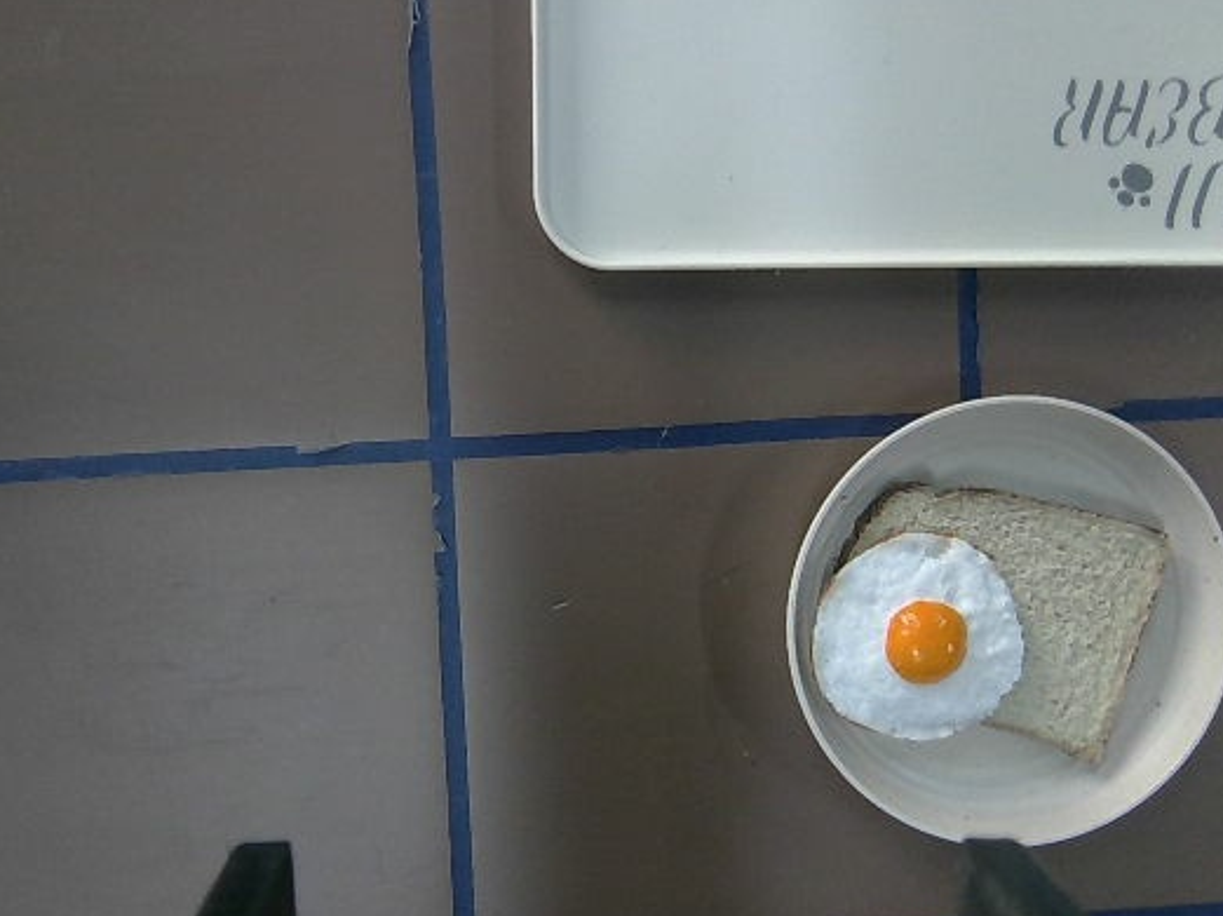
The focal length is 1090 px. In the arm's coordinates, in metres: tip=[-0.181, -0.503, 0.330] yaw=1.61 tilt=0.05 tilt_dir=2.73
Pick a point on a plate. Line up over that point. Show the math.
Plate: at (987, 780)
Spot straight below the gripper: (543, 560)
Error right in the picture ≈ 0.201 m
Error up in the picture ≈ -0.101 m
Picture right, in the arm's axes = (cos(yaw), sin(yaw)) = (cos(1.61), sin(1.61)) = (-0.039, 0.999)
Picture up, in the arm's axes = (-sin(yaw), cos(yaw)) = (-0.999, -0.039)
Move = error right × picture right + error up × picture up = 0.201 × (-0.039, 0.999) + (-0.101) × (-0.999, -0.039) = (0.093, 0.205) m
Goal = tip + move = (-0.181, -0.503) + (0.093, 0.205) = (-0.088, -0.298) m
Length of the move = √(0.093² + 0.205²) = 0.225 m
Lined up before the move (within 0.02 m)? 0.225 ≥ 0.02, so no
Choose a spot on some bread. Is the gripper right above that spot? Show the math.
Bread: at (1080, 569)
Spot straight below the gripper: (543, 560)
Error right in the picture ≈ 0.237 m
Error up in the picture ≈ -0.003 m
Picture right, in the arm's axes = (cos(yaw), sin(yaw)) = (cos(1.61), sin(1.61)) = (-0.039, 0.999)
Picture up, in the arm's axes = (-sin(yaw), cos(yaw)) = (-0.999, -0.039)
Move = error right × picture right + error up × picture up = 0.237 × (-0.039, 0.999) + (-0.003) × (-0.999, -0.039) = (-0.006, 0.237) m
Goal = tip + move = (-0.181, -0.503) + (-0.006, 0.237) = (-0.187, -0.266) m
Length of the move = √((-0.006)² + 0.237²) = 0.237 m
Lined up (within 0.02 m)? 0.237 ≥ 0.02, so no
